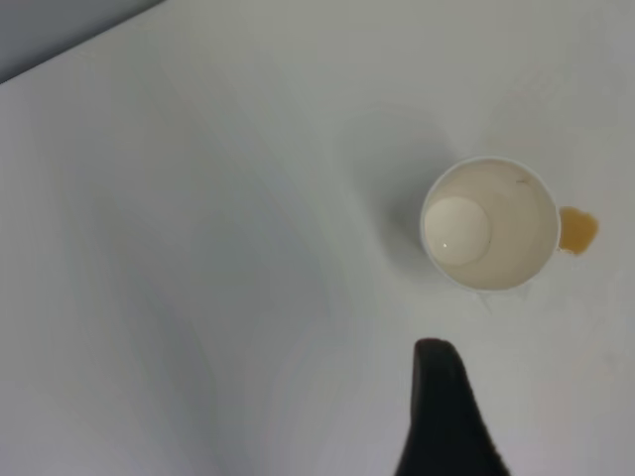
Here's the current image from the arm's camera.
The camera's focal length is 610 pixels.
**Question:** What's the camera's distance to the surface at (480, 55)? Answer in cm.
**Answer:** 52.7 cm.

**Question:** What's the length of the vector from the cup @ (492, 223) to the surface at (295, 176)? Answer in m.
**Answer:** 0.172 m.

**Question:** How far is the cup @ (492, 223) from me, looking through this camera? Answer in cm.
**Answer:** 50.8 cm.

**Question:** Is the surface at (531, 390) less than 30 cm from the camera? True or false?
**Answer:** False.

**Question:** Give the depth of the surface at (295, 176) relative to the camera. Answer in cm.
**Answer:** 52.8 cm.

